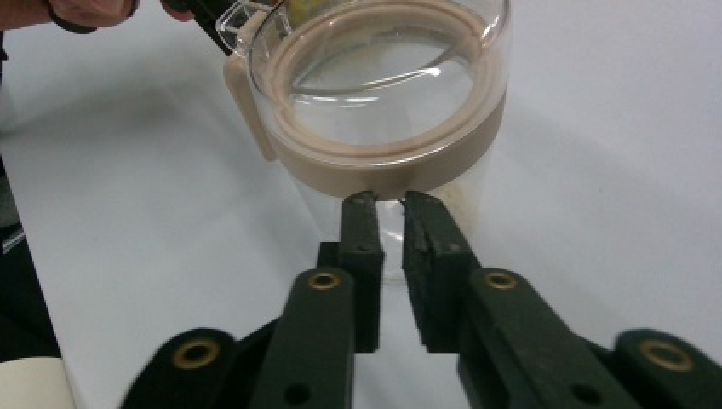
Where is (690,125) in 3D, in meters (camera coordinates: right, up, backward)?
(0.171, 0.041, -0.190)

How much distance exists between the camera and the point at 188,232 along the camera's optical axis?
21.0cm

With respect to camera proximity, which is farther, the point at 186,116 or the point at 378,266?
the point at 186,116

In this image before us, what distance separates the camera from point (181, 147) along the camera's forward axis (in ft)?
0.815

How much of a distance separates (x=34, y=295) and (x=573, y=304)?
0.347 meters

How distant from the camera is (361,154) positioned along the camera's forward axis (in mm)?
100

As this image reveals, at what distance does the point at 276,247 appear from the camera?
7.69 inches

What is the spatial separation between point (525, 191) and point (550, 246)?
0.031m

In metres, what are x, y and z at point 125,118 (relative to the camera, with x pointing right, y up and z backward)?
(-0.176, 0.064, -0.276)

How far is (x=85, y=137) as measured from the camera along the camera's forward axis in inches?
10.72

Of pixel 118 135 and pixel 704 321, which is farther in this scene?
pixel 118 135

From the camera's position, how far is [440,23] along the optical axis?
0.393 feet

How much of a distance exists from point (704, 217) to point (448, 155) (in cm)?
14.4

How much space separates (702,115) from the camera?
0.192 m

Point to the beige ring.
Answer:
[392, 171]

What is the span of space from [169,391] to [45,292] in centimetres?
21.8

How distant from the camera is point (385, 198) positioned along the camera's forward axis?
11.3cm

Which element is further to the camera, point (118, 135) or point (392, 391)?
point (118, 135)
